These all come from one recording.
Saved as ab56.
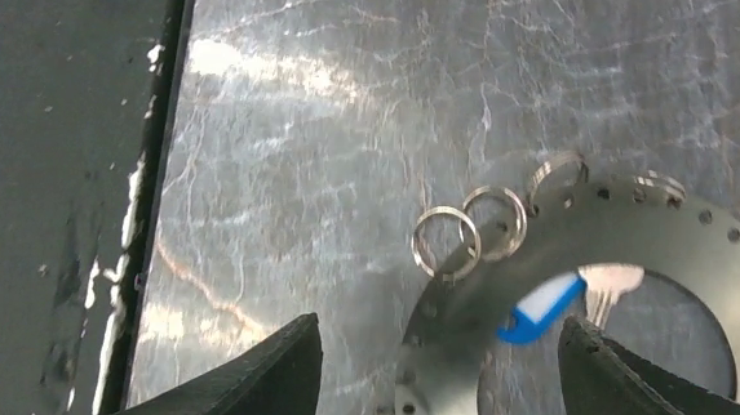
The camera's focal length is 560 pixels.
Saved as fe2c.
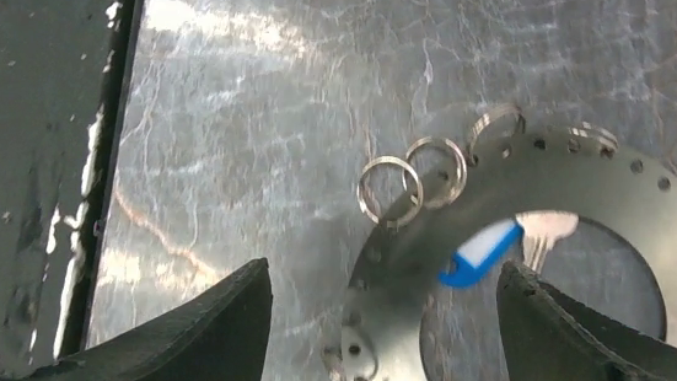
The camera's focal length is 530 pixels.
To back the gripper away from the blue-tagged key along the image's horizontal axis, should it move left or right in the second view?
left
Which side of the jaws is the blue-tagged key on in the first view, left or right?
right
